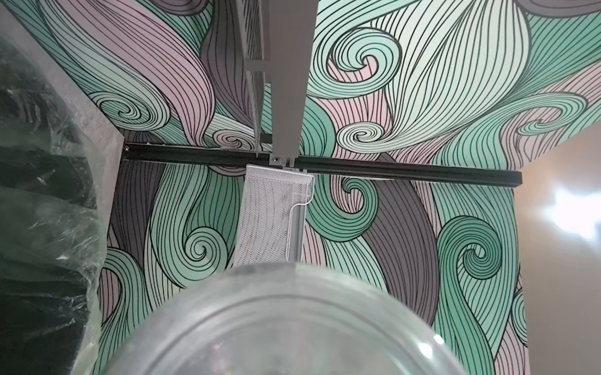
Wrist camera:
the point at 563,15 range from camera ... 45.9 centimeters.
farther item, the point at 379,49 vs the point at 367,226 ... The point at 367,226.
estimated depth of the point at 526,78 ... 56.5 centimeters.
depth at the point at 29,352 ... 19.0 centimeters.
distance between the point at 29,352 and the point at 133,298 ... 61.0 centimeters.
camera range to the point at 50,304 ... 20.3 centimeters.
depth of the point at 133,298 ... 74.2 centimeters.
